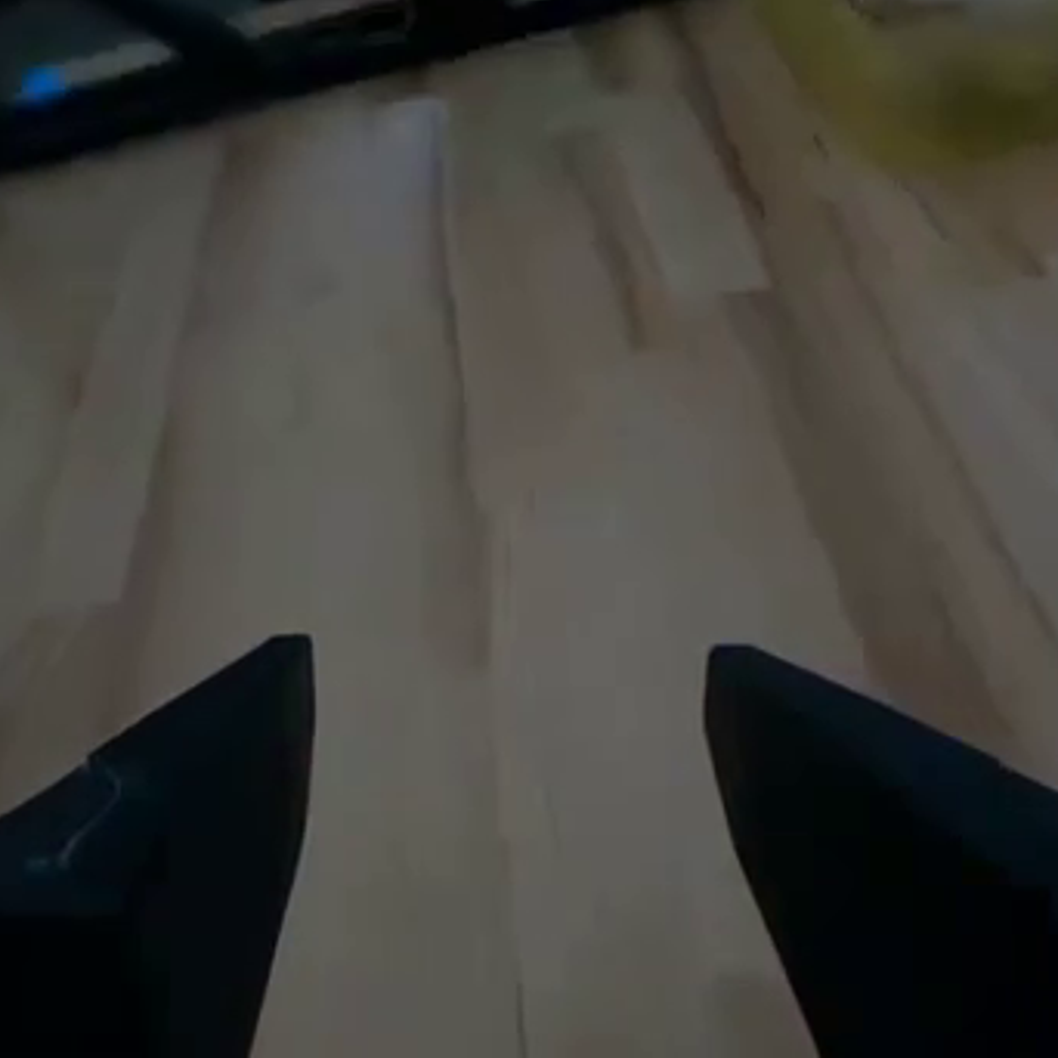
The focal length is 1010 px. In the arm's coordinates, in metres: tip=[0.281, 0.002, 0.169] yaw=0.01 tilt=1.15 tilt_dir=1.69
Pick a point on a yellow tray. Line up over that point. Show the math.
Yellow tray: pixel (957, 85)
Going straight down, the gripper lands: below the picture
Error right in the picture ~ 0.186 m
Error up in the picture ~ 0.359 m
Picture right, in the arm's axes = (cos(yaw), sin(yaw)) = (cos(0.01), sin(0.01)) = (1.000, 0.010)
Picture up, in the arm's axes = (-sin(yaw), cos(yaw)) = (-0.010, 1.000)
Move = error right * picture right + error up * picture up = 0.186 * (1.000, 0.010) + 0.359 * (-0.010, 1.000) = (0.182, 0.361) m
New position = tip + move = (0.281, 0.002) + (0.182, 0.361) = (0.463, 0.363) m
Length of the move = sqrt(0.182**2 + 0.361**2) = 0.404 m
Lined up before the move (within 0.02 m)? 0.404 >= 0.02, so no
